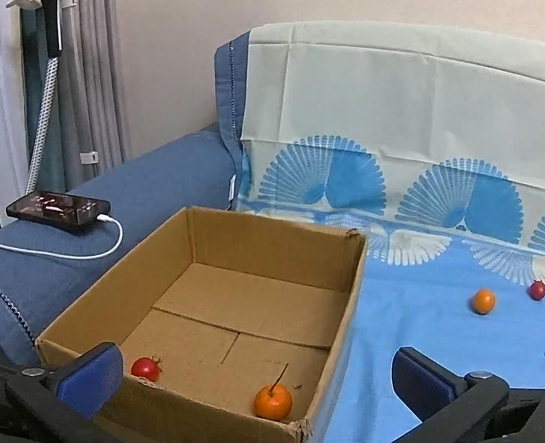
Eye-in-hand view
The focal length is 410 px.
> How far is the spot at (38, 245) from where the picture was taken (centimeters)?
46.1 cm
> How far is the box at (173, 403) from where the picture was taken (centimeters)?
31.1 cm
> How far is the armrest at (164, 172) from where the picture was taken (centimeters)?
72.0 cm
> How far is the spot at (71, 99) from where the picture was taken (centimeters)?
90.6 cm
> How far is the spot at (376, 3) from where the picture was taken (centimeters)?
85.3 cm
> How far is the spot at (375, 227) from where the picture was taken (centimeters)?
82.9 cm
